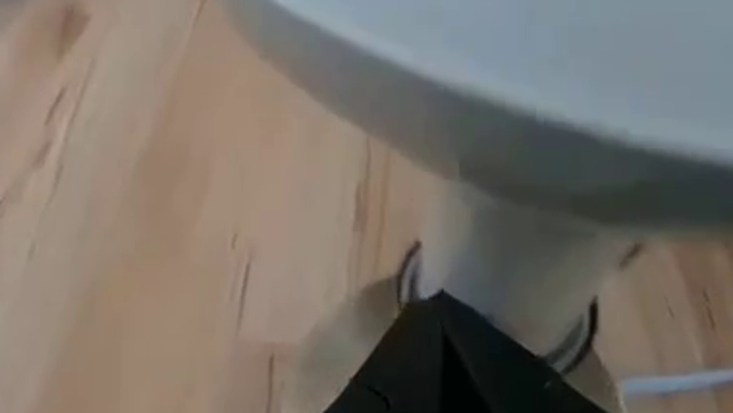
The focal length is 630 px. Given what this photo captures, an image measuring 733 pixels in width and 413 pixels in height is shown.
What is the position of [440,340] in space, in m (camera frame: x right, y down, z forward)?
(0.010, 0.019, 0.086)

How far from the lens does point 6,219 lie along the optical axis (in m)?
0.221

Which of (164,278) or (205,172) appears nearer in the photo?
(164,278)

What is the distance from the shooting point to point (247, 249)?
0.216 m

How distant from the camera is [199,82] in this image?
26.9 cm

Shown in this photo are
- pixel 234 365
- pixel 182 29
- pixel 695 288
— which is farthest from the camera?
pixel 182 29

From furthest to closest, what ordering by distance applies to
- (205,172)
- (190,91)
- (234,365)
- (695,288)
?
(190,91) > (205,172) > (695,288) > (234,365)

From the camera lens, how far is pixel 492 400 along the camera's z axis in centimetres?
6.9

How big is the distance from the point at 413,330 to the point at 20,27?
277mm

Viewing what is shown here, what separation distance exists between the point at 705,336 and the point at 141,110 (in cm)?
22.5

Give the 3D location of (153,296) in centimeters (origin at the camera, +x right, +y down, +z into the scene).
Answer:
(-6.9, 2.9, 20.4)

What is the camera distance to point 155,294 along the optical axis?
0.205m

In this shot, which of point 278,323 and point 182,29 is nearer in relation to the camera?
point 278,323

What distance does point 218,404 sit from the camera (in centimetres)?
18.3

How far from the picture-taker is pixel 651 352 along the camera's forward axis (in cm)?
19.5

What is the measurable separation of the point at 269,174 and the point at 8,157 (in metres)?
0.098

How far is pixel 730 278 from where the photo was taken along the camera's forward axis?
0.213m

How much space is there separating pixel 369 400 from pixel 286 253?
15.0 cm

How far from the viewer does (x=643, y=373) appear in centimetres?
19.0

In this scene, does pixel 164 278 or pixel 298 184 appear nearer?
pixel 164 278

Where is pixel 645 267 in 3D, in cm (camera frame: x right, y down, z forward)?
(9.8, 2.1, 21.6)

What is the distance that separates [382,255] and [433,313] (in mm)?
118

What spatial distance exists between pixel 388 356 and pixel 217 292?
136mm
